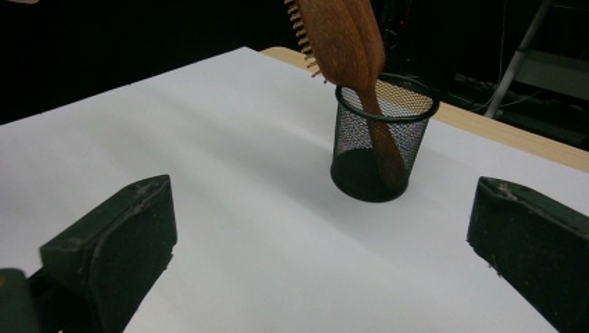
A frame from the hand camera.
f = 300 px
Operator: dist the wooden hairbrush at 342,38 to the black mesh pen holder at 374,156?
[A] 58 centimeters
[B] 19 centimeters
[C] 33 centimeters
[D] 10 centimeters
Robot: [D]
